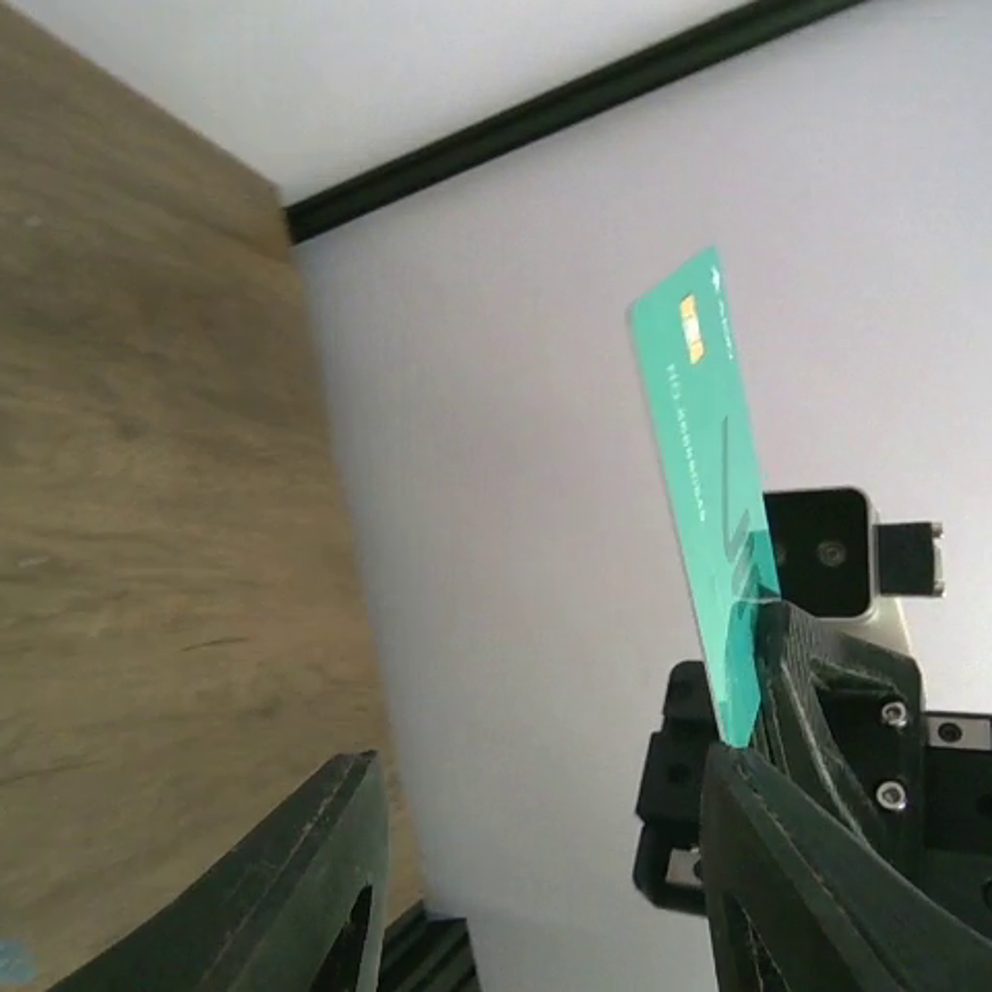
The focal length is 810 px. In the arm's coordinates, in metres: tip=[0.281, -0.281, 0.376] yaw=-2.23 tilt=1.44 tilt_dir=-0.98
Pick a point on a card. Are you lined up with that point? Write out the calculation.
Card: at (699, 476)
Where the gripper would land if lowered vertically: left of the picture
Error right in the picture ≈ 0.011 m
Error up in the picture ≈ 0.056 m
Picture right, in the arm's axes = (cos(yaw), sin(yaw)) = (cos(-2.23), sin(-2.23)) = (-0.612, -0.790)
Picture up, in the arm's axes = (-sin(yaw), cos(yaw)) = (0.790, -0.612)
Move = error right × picture right + error up × picture up = 0.011 × (-0.612, -0.790) + 0.056 × (0.790, -0.612) = (0.038, -0.043) m
Goal = tip + move = (0.281, -0.281) + (0.038, -0.043) = (0.319, -0.324) m
Distance to move = √(0.038² + (-0.043)²) = 0.057 m
Lined up (within 0.02 m)? 0.057 ≥ 0.02, so no
